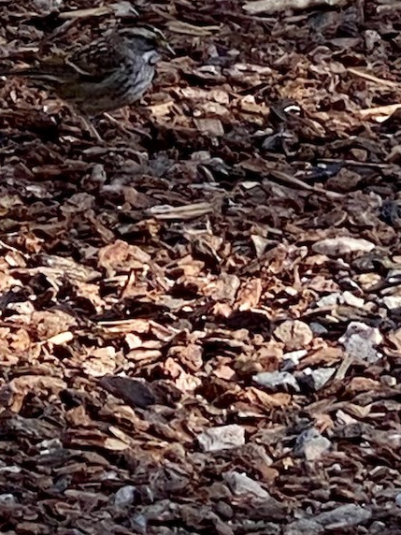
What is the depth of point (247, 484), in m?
4.182
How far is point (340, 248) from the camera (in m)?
5.309
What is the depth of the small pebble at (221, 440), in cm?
439.8
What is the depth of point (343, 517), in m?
4.020
